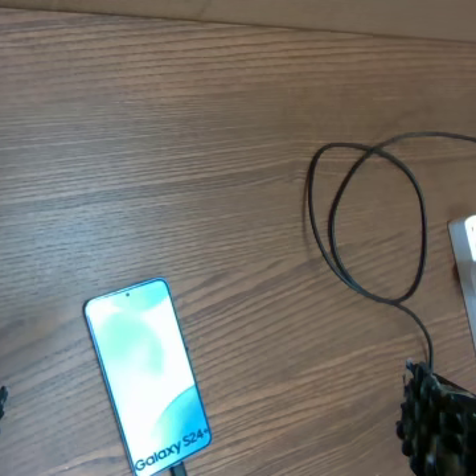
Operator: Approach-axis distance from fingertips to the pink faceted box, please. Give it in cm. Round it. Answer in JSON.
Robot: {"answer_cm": null}
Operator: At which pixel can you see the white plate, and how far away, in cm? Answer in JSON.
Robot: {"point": null, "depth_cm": null}
